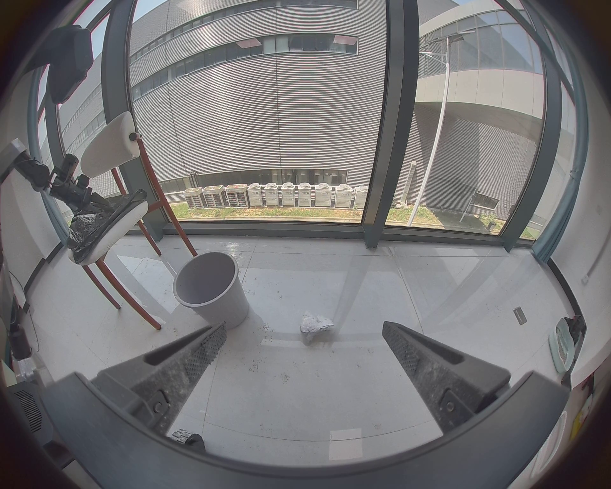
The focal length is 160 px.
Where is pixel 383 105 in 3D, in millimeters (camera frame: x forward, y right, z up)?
(578, 373, 650)

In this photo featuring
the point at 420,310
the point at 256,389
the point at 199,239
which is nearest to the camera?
the point at 256,389

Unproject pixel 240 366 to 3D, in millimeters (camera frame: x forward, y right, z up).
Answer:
(477, -221, -423)

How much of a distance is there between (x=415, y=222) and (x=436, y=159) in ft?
1.404

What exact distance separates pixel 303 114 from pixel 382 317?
38.31 inches

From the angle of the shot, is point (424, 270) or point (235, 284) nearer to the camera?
point (235, 284)

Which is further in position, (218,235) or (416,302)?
(218,235)

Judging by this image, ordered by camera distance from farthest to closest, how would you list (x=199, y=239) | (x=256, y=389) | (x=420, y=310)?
(x=199, y=239) > (x=420, y=310) > (x=256, y=389)

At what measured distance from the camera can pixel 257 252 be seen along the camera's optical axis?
90.9 cm

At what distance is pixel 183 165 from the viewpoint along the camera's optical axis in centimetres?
80.5

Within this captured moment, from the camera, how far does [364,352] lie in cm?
51.7

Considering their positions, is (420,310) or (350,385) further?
(420,310)

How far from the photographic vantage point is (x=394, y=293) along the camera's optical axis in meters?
0.699

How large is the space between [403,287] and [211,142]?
124.5 centimetres

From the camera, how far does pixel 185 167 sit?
81.6cm

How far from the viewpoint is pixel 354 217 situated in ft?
3.283

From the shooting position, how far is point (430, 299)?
659 millimetres

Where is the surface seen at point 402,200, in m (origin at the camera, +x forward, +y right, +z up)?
(0.894, 0.600, 0.270)

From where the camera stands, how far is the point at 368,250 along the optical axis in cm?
92.3

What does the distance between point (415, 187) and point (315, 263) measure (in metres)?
0.741

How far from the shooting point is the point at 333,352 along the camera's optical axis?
0.522 m

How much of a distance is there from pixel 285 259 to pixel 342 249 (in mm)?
326

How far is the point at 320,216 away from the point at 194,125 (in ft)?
2.966
